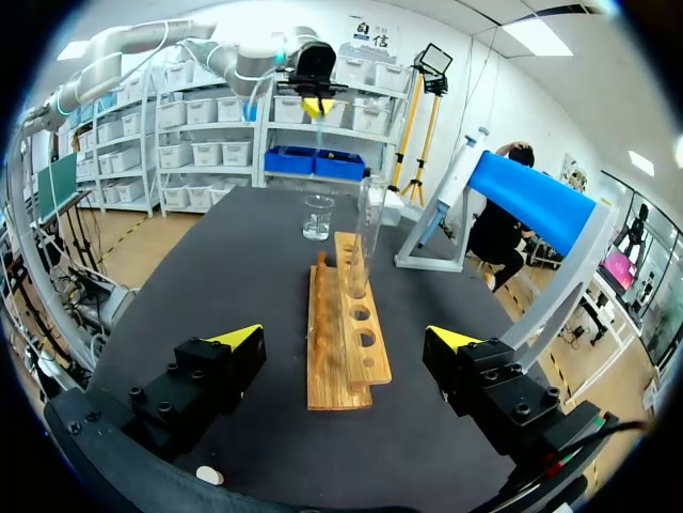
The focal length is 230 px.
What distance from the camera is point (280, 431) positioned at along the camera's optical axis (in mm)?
165

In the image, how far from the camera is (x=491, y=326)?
0.330 meters

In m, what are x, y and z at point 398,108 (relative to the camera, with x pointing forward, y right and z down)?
(1.626, 0.450, -1.215)

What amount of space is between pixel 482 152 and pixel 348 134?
5.264 feet

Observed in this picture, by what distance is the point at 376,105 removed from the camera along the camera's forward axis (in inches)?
57.35

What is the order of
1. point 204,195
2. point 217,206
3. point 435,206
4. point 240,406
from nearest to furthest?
point 240,406
point 435,206
point 217,206
point 204,195

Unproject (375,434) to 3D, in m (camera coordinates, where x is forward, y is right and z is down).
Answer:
(0.176, 0.030, 0.193)

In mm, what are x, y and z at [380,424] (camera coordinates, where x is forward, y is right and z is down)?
(187, 37, 187)

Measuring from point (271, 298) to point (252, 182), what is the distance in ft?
5.926

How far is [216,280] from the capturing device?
13.04 inches

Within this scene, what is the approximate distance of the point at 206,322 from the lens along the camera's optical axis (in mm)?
259

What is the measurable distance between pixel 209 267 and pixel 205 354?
1.157 ft

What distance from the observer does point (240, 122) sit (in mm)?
1544

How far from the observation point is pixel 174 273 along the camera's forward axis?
31.8 cm

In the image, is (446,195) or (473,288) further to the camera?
(473,288)

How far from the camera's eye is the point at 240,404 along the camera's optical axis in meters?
0.180

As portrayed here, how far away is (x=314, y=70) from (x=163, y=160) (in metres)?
2.201

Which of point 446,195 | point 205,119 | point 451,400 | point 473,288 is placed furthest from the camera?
point 205,119

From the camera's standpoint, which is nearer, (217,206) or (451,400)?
(451,400)

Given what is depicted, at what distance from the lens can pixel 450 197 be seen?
317mm

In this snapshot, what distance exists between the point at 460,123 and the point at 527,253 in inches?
72.61

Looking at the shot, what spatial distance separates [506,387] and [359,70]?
6.630 ft
